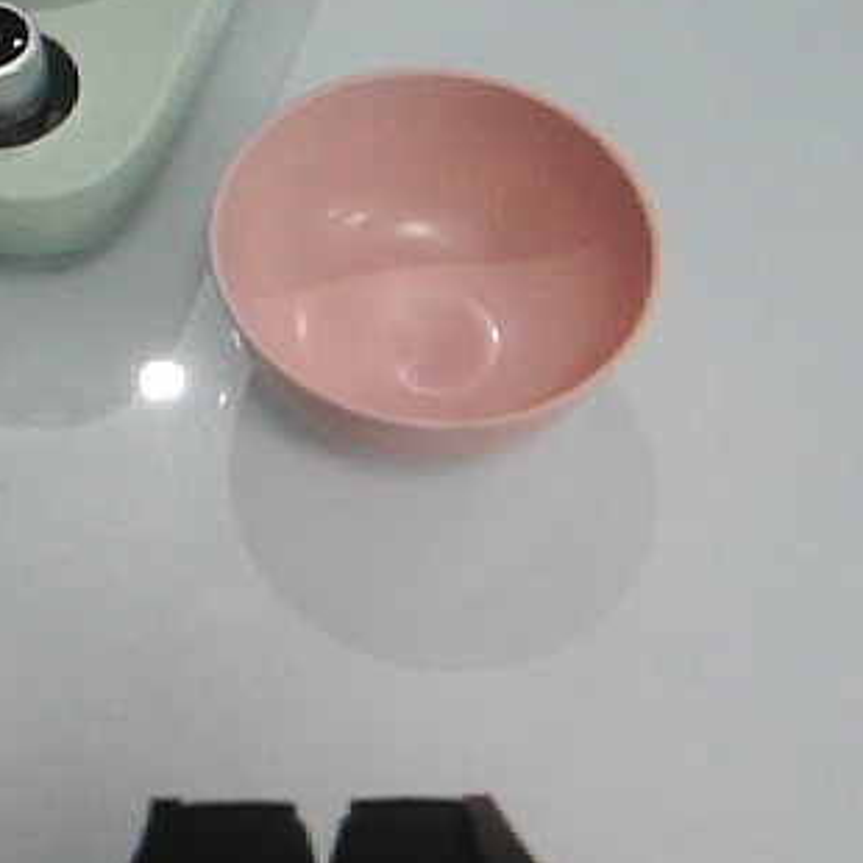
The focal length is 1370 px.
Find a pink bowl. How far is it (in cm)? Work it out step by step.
Location: (438, 251)
Edges: (247, 342), (626, 167)
Size in the image = √((626 − 247)² + (342 − 167)²) = 417 px
True size ≈ 12.8 cm
Depth = focal length × true size ÷ size in the image = 1370 × 12.8 ÷ 417 = 42.1 cm
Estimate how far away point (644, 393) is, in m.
0.453
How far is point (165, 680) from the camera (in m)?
0.404
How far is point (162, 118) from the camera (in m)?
0.427
